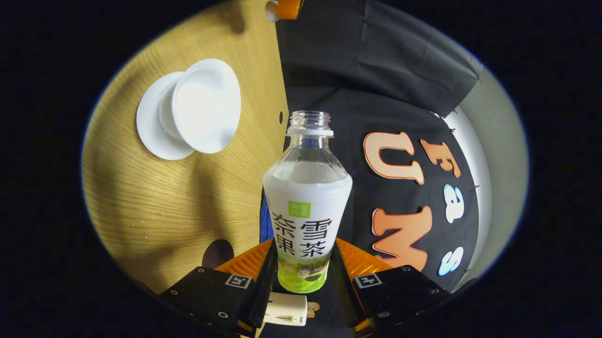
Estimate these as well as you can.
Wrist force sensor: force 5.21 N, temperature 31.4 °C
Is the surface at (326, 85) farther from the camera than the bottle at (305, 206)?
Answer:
Yes.
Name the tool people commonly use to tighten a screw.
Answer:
A screwdriver
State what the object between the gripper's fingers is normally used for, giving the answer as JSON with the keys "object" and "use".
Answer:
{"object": "bottle", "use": "holding a drink"}
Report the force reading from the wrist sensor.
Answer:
5.21 N
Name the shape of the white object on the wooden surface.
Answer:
Round
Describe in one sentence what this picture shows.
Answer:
A fisheye view from a gripper shows a clear-necked bottle with a white and green label held between its fingers, with a wooden surface and a white round object on the left and colourful letters on a black background on the right.
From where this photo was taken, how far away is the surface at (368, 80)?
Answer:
22.3 inches or so.
